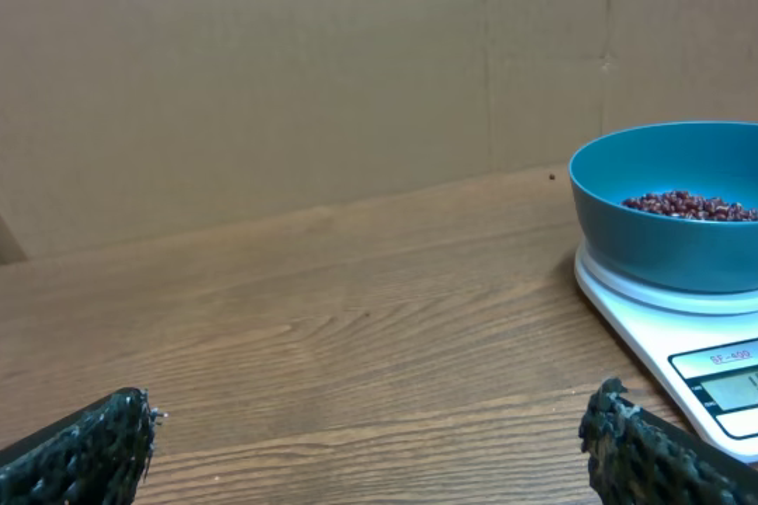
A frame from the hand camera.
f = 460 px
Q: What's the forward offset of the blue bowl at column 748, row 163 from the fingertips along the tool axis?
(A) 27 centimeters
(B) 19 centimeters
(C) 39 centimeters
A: A
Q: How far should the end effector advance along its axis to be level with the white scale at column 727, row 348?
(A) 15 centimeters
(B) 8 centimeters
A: A
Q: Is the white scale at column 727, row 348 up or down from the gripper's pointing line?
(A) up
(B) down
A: B
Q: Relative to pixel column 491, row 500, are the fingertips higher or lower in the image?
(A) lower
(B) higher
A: B
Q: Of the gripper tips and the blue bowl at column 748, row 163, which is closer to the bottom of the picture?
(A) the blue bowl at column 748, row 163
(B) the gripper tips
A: B
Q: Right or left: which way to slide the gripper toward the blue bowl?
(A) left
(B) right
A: B
